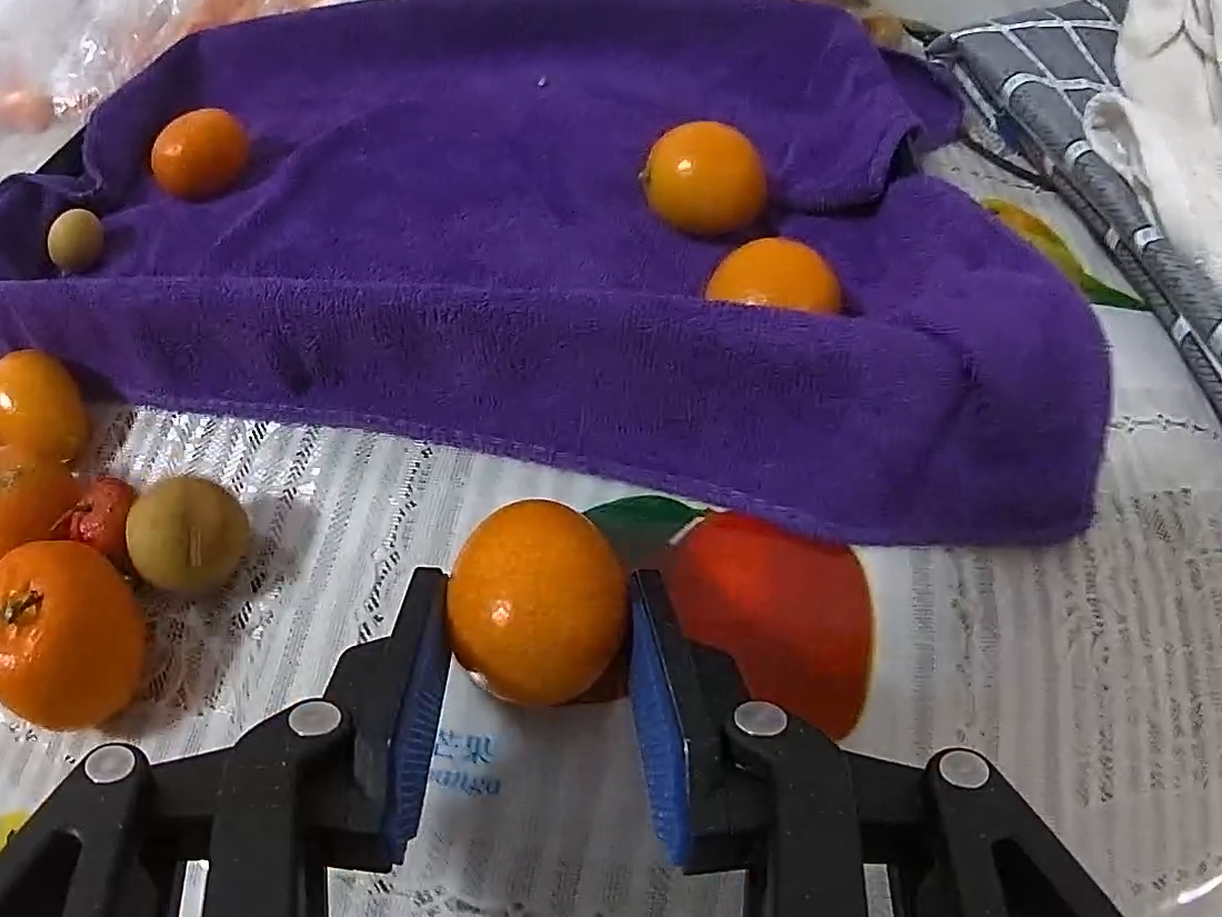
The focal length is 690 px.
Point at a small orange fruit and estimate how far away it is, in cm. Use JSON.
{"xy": [538, 589], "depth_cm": 10.1}
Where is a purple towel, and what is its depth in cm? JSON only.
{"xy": [433, 252], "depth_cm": 19.6}
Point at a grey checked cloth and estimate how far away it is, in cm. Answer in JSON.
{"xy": [1032, 67], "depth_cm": 19.7}
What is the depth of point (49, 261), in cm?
22.3
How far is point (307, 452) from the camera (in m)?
0.16
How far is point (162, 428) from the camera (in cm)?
17.1
